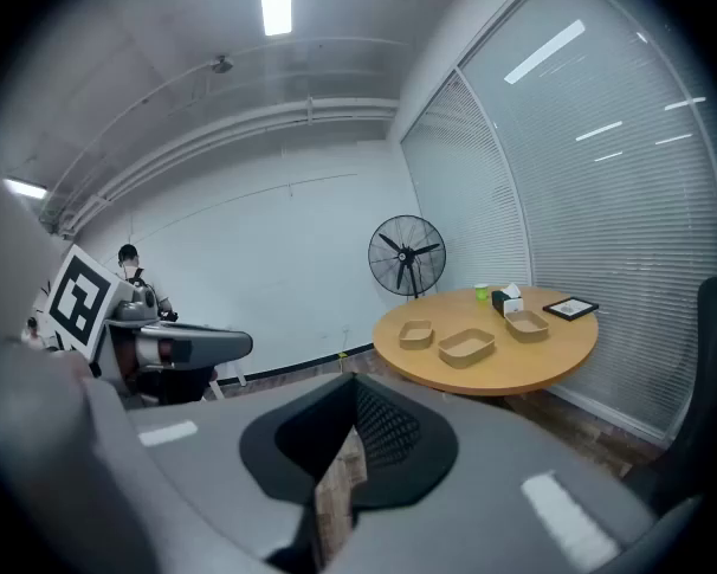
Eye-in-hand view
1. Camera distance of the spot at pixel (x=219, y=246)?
It's 168.6 centimeters away.
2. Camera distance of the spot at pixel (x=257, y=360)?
It's 186.9 centimeters away.
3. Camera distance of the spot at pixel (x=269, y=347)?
It's 189.0 centimeters away.
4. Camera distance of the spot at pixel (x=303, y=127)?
It's 173.0 centimeters away.
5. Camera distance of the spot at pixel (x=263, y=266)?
It's 180.8 centimeters away.
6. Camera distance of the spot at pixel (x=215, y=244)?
It's 167.4 centimeters away.
